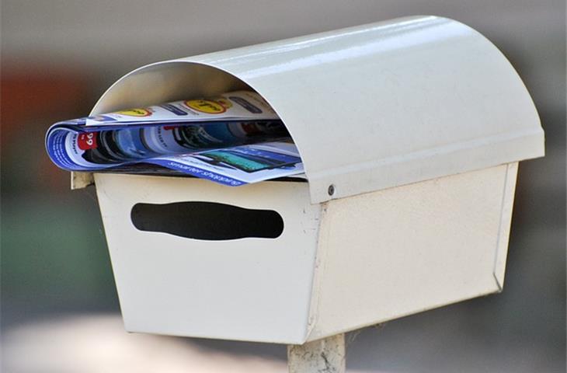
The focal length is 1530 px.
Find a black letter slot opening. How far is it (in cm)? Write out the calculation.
Location: (206, 221)
Edge pixels: (130, 216), (283, 225)
Size in pixels = √((283 − 130)² + (225 − 216)²) = 153 px
Physical size ≈ 13.8 cm
Depth = focal length × physical size ÷ size in pixels = 1530 × 13.8 ÷ 153 = 138.0 cm
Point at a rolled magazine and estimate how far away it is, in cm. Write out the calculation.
Location: (181, 140)
Edge pixels: (46, 140), (290, 140)
Size in pixels = 290 − 46 = 244 px
Physical size ≈ 22.3 cm
Depth = focal length × physical size ÷ size in pixels = 1530 × 22.3 ÷ 244 = 139.8 cm
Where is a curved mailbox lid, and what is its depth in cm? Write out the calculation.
Location: (370, 100)
Edge pixels: (118, 81), (537, 116)
Size in pixels = √((537 − 118)² + (116 − 81)²) = 420 px
Physical size ≈ 37.9 cm
Depth = focal length × physical size ÷ size in pixels = 1530 × 37.9 ÷ 420 = 138.1 cm
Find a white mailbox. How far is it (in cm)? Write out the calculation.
Location: (356, 195)
Edge pixels: (116, 273), (531, 106)
Size in pixels = √((531 − 116)² + (273 − 106)²) = 447 px
Physical size ≈ 39.9 cm
Depth = focal length × physical size ÷ size in pixels = 1530 × 39.9 ÷ 447 = 136.6 cm
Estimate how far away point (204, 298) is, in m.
1.350
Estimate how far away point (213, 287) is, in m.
1.345
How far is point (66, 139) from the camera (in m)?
1.387
